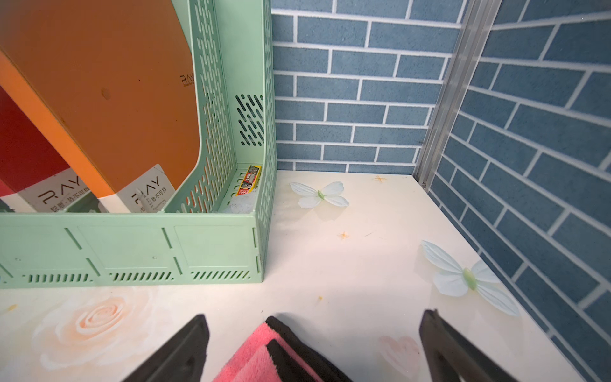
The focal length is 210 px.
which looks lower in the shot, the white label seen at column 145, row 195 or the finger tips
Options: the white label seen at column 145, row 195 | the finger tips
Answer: the finger tips
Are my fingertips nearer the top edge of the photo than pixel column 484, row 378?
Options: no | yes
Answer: yes
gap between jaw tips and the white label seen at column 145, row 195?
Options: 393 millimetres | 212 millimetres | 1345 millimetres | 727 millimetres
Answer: 212 millimetres
